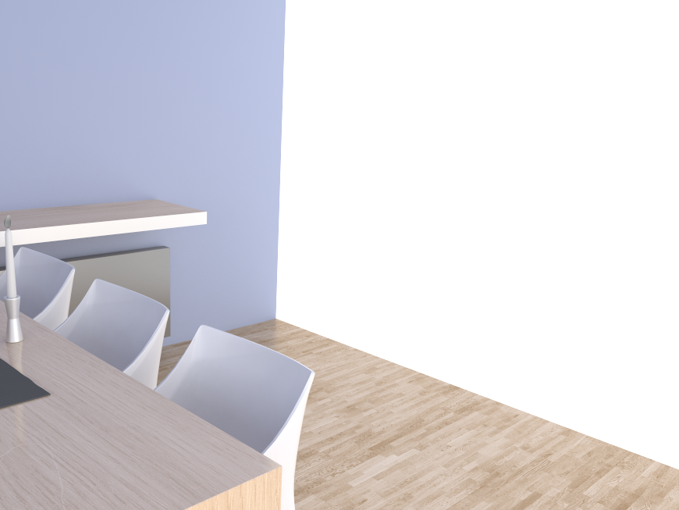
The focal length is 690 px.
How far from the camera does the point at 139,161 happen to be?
3569 millimetres

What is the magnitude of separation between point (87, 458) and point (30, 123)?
2.28 m

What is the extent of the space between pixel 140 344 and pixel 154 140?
5.71ft

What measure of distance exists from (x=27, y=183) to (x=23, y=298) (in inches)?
29.9

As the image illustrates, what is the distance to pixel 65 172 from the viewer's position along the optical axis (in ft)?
10.8

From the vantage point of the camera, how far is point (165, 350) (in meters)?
3.84

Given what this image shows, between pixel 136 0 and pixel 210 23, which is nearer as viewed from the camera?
pixel 136 0

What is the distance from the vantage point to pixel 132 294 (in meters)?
2.20

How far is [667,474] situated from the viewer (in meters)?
2.80

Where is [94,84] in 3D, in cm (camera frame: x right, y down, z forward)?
(-118, -82, 332)

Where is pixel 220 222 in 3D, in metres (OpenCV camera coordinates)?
(-0.69, -0.19, 4.03)

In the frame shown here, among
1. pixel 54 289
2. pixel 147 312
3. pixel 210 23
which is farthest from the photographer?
pixel 210 23

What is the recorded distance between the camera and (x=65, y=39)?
10.4 feet

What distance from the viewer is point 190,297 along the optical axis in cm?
397

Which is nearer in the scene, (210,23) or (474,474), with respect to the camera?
(474,474)

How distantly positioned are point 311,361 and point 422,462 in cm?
115

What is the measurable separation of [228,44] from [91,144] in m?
0.98

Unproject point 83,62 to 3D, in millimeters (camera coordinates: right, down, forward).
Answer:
(-1211, -913, 3263)

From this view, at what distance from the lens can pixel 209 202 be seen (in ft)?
12.9

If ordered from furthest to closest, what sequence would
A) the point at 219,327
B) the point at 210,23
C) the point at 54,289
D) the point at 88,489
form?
the point at 219,327, the point at 210,23, the point at 54,289, the point at 88,489

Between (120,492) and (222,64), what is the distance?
9.94 feet

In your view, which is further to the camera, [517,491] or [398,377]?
[398,377]

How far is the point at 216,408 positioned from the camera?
6.06 feet
